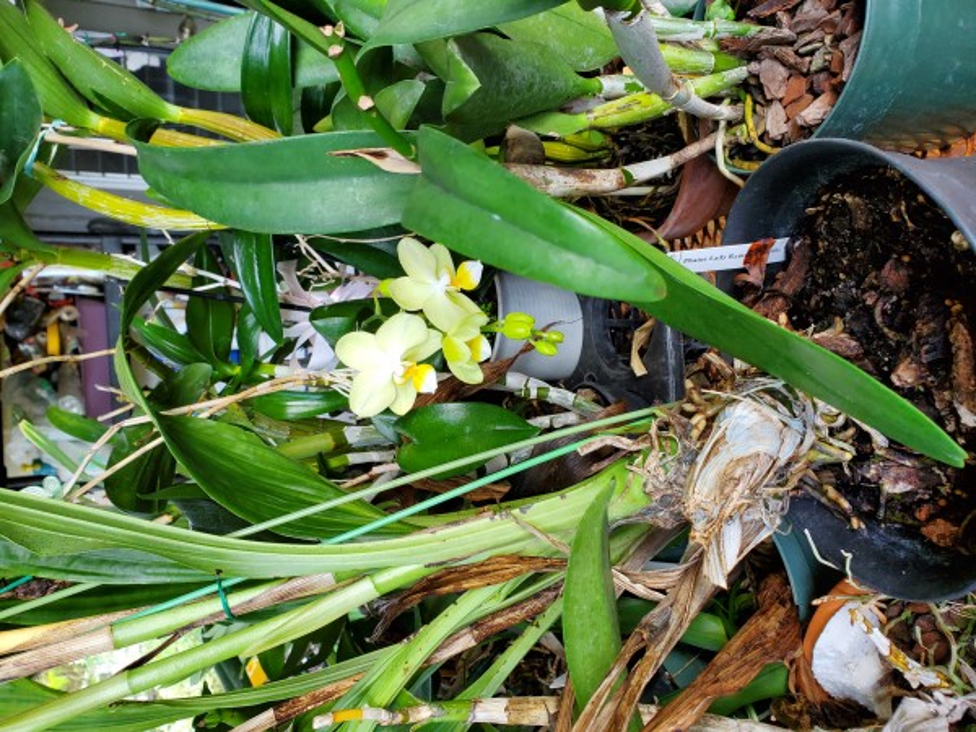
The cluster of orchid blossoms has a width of 79 mm.
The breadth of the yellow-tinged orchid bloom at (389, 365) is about 52 mm.
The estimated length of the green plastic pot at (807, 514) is 212 mm.
